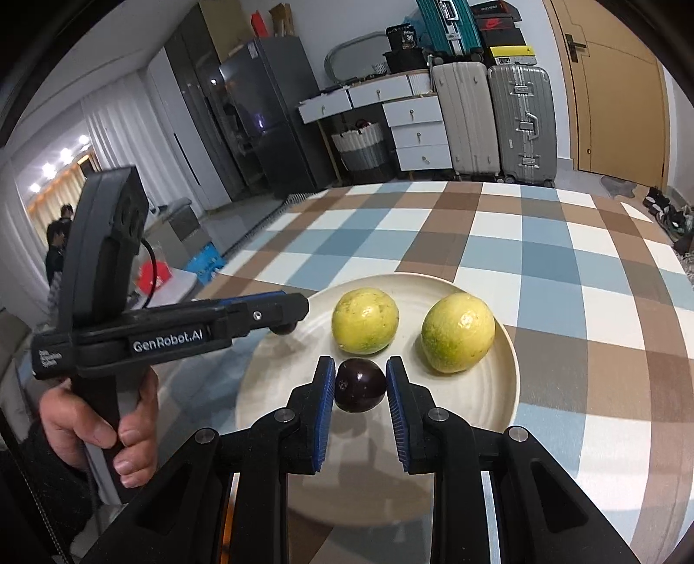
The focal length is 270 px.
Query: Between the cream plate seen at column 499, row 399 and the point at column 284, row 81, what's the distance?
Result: I get 220.7 cm.
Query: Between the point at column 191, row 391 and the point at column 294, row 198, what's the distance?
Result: I get 206.8 cm.
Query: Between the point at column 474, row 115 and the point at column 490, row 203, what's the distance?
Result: I get 123.6 cm.
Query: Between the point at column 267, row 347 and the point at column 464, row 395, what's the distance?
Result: I get 15.9 cm.
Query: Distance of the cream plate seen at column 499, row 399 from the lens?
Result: That's 13.9 cm.
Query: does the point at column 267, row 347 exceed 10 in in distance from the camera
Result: No
